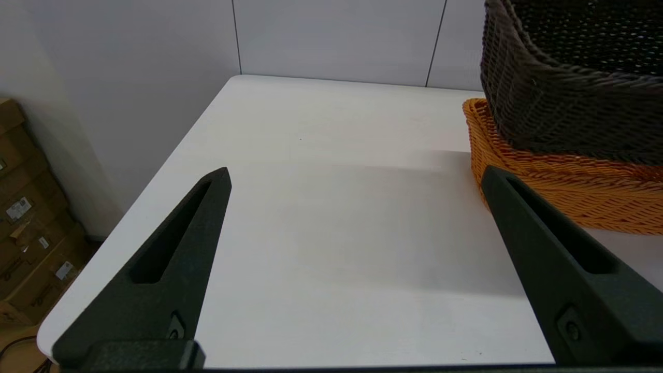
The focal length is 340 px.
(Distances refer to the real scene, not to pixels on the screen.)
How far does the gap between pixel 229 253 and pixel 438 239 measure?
228mm

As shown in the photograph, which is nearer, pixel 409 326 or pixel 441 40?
pixel 409 326

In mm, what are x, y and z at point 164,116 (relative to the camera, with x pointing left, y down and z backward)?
(407, -177, -785)

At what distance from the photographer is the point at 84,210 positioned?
43.00 inches

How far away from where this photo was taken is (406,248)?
363 mm

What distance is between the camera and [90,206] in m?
1.077

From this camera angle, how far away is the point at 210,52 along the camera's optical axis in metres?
0.683

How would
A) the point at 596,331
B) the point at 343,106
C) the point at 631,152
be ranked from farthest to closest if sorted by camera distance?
the point at 343,106 → the point at 631,152 → the point at 596,331

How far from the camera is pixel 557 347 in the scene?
82 millimetres

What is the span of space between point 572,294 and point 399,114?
0.561 metres

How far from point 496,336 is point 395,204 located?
7.15 inches

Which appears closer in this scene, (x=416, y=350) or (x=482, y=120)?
(x=416, y=350)

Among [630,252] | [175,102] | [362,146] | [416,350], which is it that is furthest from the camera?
[175,102]

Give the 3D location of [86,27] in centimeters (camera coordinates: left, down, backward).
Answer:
(50.0, -32.7, -66.1)

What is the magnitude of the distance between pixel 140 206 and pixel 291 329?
0.232 metres

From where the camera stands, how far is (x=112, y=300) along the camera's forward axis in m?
0.070

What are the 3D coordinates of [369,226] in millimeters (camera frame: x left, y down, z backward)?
(-38, 40, -386)

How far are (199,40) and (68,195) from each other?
2.482 ft

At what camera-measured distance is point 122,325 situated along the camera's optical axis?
0.065 meters

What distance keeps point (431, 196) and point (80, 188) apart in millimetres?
1093

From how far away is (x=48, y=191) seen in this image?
0.982m

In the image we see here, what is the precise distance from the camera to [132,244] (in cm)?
33.8

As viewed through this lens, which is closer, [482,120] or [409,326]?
[409,326]
